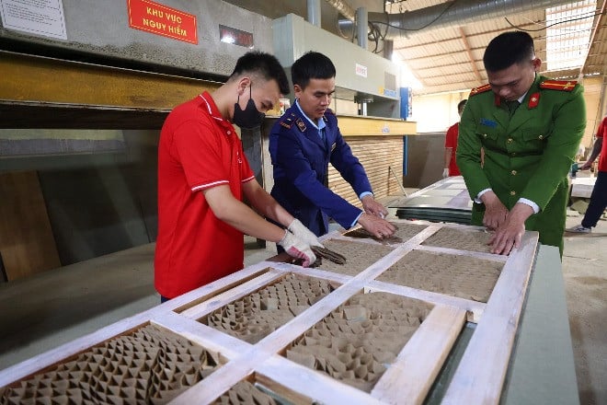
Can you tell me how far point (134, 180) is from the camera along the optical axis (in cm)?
399

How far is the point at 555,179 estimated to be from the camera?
1.50 meters

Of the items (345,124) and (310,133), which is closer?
(310,133)

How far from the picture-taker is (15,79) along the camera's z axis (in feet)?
4.28

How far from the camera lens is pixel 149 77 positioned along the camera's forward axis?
1.76 metres

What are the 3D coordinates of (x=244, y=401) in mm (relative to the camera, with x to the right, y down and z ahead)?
(-105, 353, 587)

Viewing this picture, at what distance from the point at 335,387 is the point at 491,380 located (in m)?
0.29

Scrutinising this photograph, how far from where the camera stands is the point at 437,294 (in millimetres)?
961

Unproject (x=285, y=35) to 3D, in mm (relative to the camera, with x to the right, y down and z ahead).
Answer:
(-157, -1460, 2896)

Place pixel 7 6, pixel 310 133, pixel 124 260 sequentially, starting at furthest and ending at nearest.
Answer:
1. pixel 124 260
2. pixel 310 133
3. pixel 7 6

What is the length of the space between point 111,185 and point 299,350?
3.79 meters

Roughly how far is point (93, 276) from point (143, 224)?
3.29ft

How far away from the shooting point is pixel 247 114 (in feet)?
4.74

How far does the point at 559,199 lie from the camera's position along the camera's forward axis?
1.79 meters

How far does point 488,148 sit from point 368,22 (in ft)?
15.2

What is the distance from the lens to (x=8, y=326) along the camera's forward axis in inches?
93.1

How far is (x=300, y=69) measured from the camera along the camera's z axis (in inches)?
71.3

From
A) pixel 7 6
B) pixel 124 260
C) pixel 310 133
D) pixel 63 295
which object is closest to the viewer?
pixel 7 6

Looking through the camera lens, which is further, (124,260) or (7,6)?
(124,260)

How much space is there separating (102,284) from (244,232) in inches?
94.5

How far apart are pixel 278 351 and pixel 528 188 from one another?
1.40 metres

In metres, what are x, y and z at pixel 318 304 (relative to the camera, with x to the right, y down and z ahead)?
(0.04, 0.28, 0.92)
